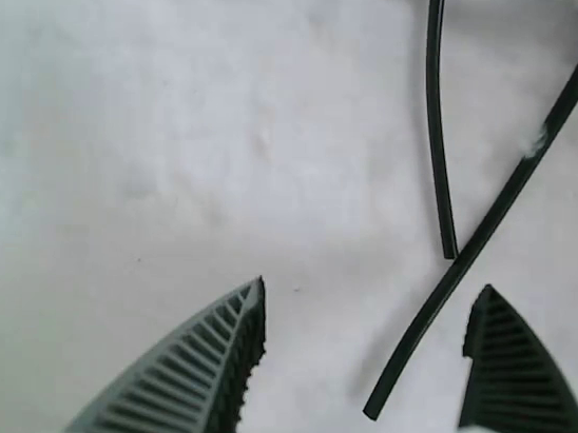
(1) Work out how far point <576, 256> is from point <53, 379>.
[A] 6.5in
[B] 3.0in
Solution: A
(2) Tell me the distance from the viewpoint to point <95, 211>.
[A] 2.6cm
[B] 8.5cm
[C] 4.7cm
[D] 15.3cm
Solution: D
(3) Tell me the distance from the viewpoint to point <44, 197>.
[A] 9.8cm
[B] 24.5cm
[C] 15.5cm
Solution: C
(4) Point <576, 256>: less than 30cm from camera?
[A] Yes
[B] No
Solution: A
